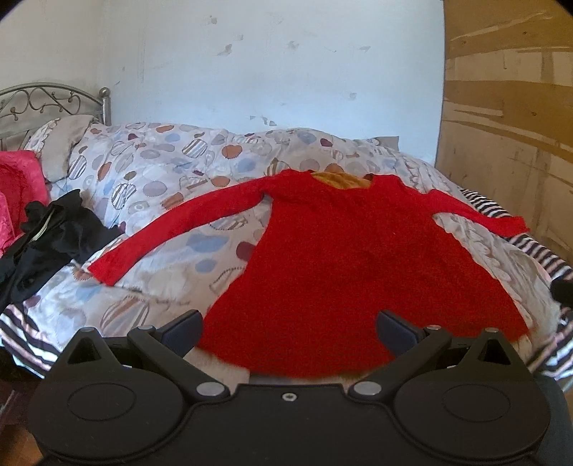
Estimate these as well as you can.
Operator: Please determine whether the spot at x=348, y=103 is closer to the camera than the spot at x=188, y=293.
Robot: no
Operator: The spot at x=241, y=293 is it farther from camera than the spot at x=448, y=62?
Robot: no
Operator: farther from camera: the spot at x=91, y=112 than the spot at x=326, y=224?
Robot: yes
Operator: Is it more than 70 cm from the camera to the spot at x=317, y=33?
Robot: yes
